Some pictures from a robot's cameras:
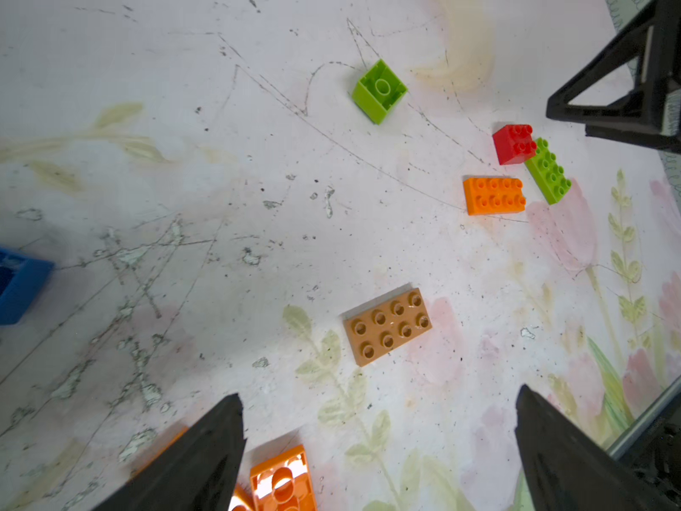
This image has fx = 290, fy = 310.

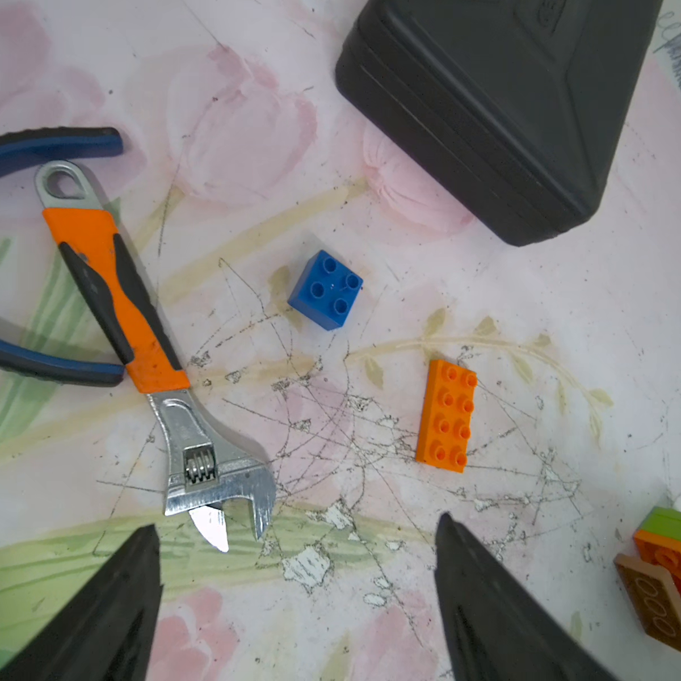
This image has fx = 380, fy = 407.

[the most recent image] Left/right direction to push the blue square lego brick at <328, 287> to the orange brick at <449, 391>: right.
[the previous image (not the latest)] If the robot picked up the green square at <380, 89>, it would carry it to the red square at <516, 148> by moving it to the right in the frame.
